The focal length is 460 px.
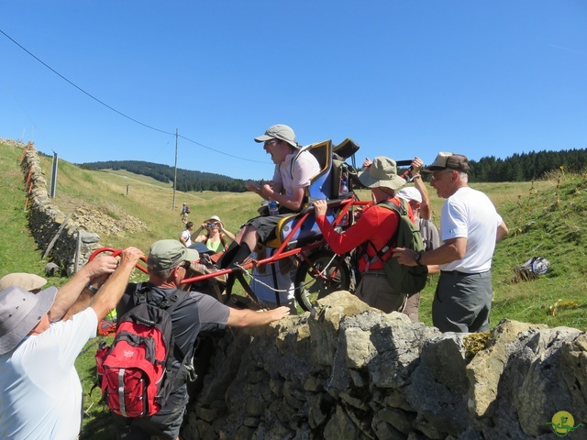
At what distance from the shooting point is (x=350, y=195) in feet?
18.4

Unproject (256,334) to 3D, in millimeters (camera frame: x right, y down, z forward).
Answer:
(-338, 1040, 4180)

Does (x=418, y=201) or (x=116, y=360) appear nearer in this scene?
(x=116, y=360)

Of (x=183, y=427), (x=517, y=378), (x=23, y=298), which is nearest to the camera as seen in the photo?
(x=517, y=378)

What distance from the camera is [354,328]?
9.77ft

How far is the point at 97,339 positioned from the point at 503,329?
22.8 ft

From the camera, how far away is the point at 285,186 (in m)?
5.30

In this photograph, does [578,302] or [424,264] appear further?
[578,302]

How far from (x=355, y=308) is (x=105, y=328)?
3300mm

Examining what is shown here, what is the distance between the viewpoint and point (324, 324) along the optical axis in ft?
10.7

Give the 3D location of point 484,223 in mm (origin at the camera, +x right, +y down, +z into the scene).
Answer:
(1505, 25, 3611)

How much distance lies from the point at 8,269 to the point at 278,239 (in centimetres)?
1167

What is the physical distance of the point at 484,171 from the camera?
75.1m

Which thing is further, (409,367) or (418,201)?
(418,201)

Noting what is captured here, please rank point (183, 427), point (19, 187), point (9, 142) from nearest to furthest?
point (183, 427) < point (19, 187) < point (9, 142)

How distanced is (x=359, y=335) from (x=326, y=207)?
6.42 feet

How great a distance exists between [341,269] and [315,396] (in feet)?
7.86

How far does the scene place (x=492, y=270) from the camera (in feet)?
29.2

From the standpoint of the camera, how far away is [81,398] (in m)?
2.93

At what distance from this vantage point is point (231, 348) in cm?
438

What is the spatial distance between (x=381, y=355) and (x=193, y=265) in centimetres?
226

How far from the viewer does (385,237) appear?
3926 mm

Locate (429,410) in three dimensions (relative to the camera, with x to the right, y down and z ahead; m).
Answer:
(0.71, 0.99, 2.38)
